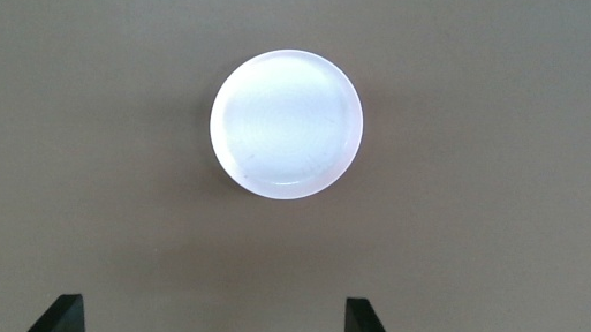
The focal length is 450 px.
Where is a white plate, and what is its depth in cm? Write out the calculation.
Location: (286, 125)
Opposite edges: (210, 124), (363, 124)
Size in pixels = 363 - 210 = 153 px
Actual size ≈ 18.6 cm
Distance from the camera = focal length * actual size / size in pixels = 450 * 18.6 / 153 = 54.7 cm
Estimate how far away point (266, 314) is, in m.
0.626
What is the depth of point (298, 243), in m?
0.600
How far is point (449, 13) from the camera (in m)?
0.527
